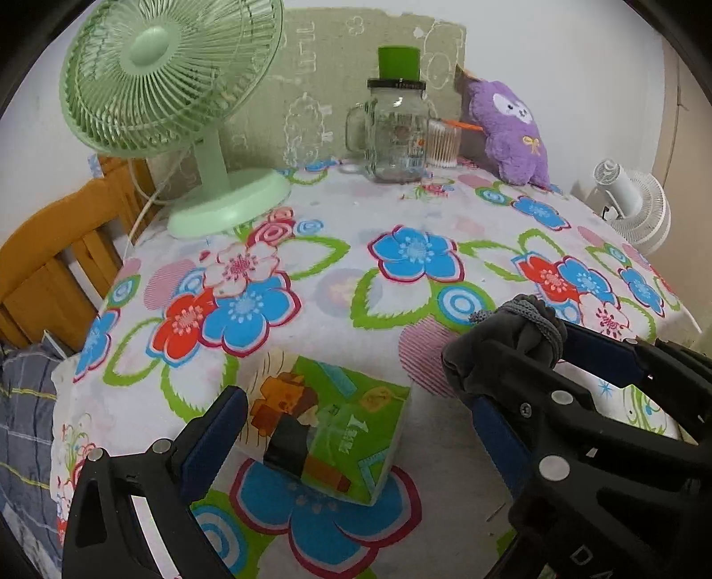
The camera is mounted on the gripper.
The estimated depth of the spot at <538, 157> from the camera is 12.7 in.
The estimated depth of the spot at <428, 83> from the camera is 13.3 in.
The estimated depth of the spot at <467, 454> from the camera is 4.4 in.
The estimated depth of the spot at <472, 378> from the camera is 4.0 in.
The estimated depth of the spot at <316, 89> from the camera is 12.4 in.
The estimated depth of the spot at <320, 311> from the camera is 7.0 in.
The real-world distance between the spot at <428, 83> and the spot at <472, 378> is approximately 19.1 in.
